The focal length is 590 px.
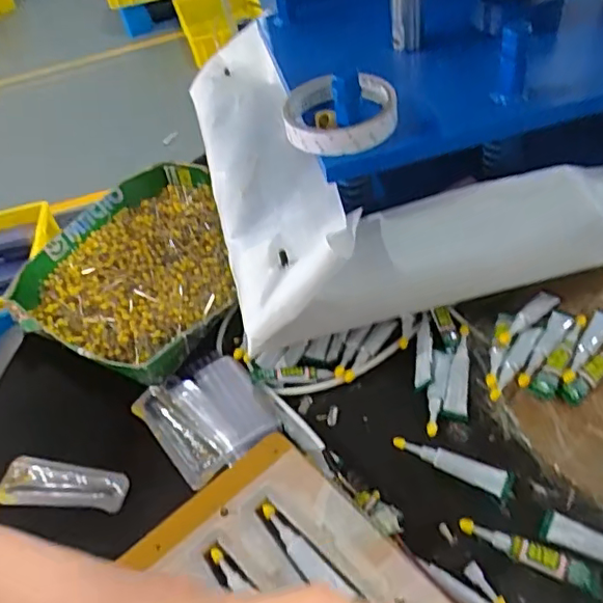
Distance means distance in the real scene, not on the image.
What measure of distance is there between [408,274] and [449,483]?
0.538ft

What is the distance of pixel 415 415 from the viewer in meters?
0.46

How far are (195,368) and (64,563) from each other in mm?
218

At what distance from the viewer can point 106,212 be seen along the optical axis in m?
0.65

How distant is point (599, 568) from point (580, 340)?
173 mm

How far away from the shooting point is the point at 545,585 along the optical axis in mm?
366

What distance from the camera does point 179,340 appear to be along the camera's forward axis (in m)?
0.50

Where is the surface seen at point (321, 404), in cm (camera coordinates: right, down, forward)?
(1.6, 8.3, 47.6)

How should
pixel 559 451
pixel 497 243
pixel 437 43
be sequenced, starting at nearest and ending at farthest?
pixel 559 451 < pixel 497 243 < pixel 437 43

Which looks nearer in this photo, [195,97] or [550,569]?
[550,569]

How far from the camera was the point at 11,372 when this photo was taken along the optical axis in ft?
1.84

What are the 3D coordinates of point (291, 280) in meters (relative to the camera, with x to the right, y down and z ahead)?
(-0.008, -0.016, 0.450)

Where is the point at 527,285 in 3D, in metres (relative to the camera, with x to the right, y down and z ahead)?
(0.198, -0.014, 0.515)

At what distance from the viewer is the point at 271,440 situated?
0.42 meters

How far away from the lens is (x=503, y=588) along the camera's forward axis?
1.210ft

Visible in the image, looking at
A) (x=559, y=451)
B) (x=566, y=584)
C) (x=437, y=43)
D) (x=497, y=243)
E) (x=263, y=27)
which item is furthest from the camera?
(x=263, y=27)

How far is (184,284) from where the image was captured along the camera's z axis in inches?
22.27

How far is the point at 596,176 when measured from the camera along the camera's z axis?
48.7cm

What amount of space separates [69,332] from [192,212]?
0.19 metres

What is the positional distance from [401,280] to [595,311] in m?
0.17

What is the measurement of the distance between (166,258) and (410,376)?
0.27 m

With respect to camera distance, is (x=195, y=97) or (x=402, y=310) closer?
(x=402, y=310)

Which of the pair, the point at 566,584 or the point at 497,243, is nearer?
the point at 566,584
